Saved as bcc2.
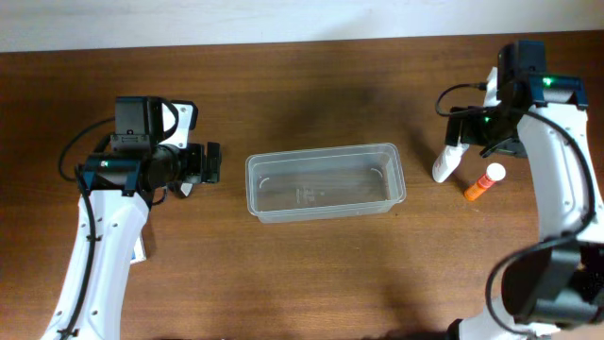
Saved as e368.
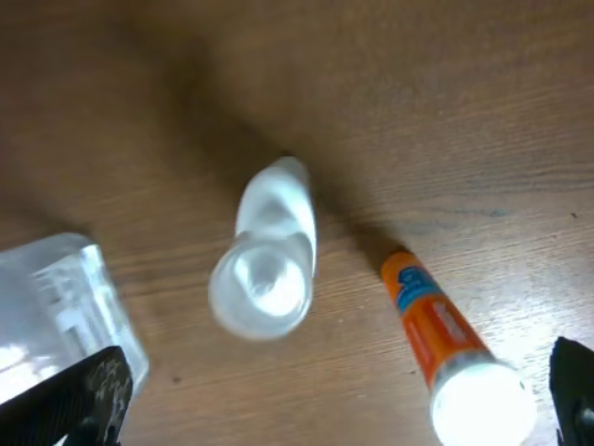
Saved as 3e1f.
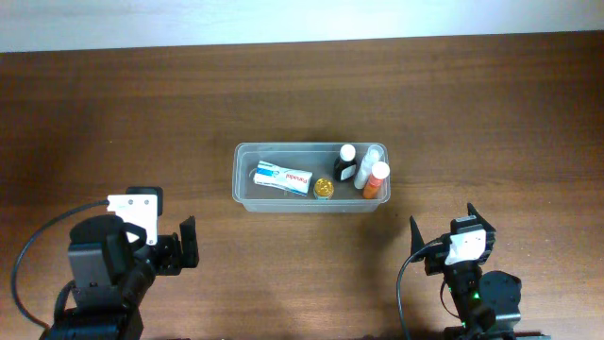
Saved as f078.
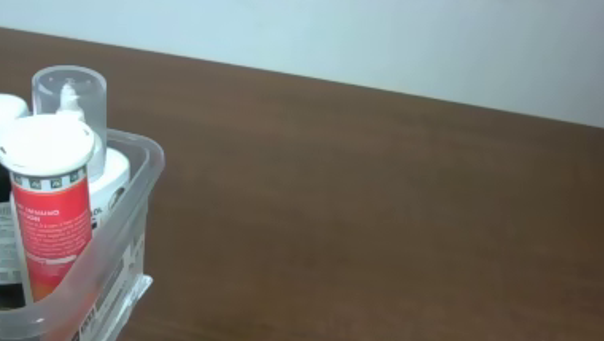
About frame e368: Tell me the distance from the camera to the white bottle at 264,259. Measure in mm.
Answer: 144 mm.
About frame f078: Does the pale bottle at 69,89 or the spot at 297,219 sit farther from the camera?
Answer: The spot at 297,219.
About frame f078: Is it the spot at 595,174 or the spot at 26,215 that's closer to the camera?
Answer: The spot at 26,215.
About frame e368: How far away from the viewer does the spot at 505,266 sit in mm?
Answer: 257 mm.
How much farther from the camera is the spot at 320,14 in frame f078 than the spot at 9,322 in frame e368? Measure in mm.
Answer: 405 mm.
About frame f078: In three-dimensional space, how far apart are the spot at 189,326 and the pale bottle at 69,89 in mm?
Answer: 154 mm.
